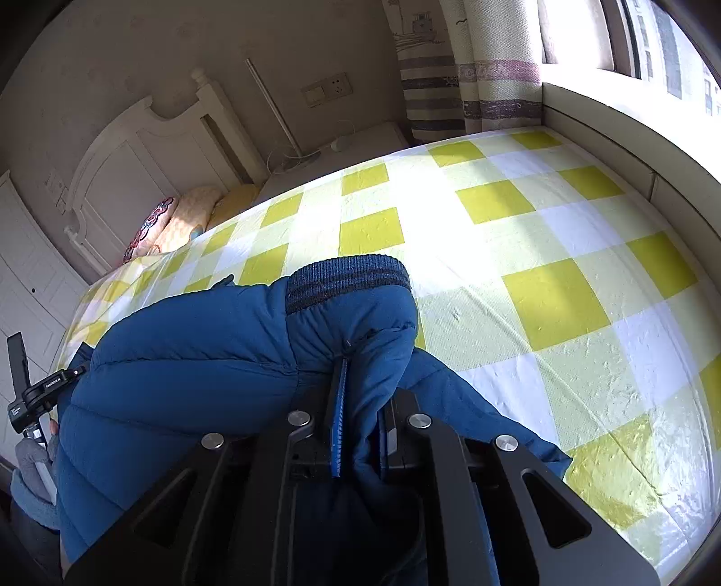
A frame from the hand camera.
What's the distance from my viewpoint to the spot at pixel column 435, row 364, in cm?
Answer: 12.8 cm, roughly.
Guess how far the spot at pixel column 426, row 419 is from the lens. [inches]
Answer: Approximately 3.1 in.
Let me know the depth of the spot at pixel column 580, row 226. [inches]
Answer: The spot at pixel column 580, row 226 sits about 6.3 in away.
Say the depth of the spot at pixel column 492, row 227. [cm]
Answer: Somewhere near 19.2 cm.
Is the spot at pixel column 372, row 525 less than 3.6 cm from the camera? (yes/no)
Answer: no
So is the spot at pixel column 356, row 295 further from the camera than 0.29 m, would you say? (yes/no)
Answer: no
